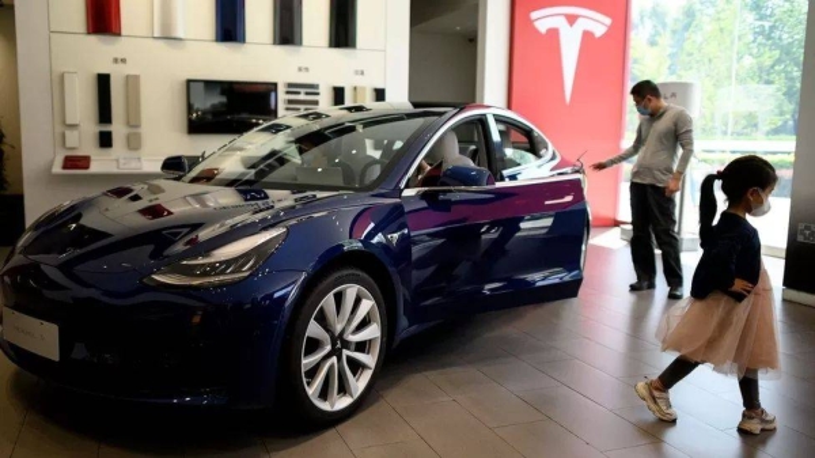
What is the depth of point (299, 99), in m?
7.38
